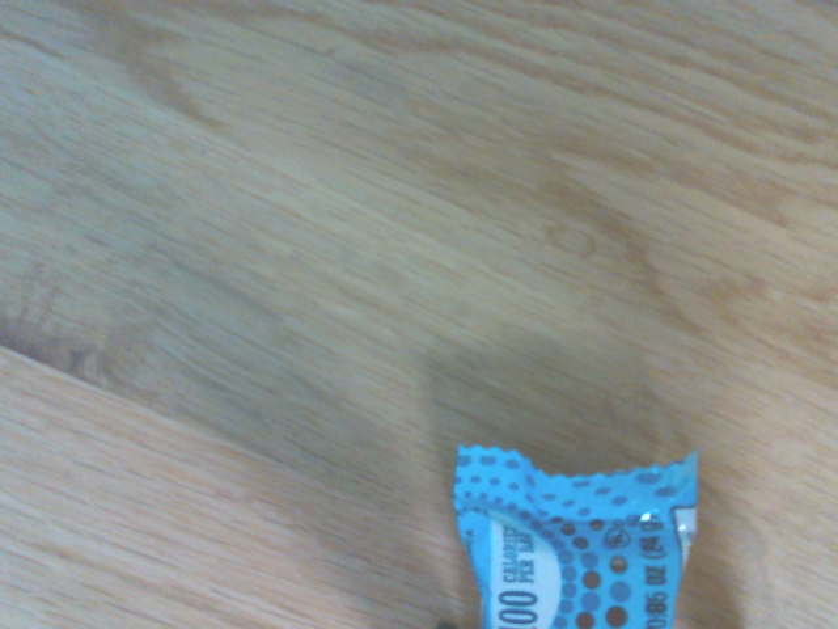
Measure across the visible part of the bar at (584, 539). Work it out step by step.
Physical span ≈ 3.7 cm
Edges: (461, 536), (691, 543)
Span in the image = sqrt((691 - 461)^2 + (543 - 536)^2) = 230 px
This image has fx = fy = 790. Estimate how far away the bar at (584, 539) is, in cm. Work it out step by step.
Depth = focal length * physical span / span in the image = 790 * 3.7 / 230 = 12.7 cm
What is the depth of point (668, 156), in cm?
13.9
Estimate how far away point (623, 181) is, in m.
0.139
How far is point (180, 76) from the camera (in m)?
0.139
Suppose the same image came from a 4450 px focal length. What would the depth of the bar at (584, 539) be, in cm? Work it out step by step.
Depth = focal length * physical span / span in the image = 4450 * 3.7 / 230 = 71.6 cm
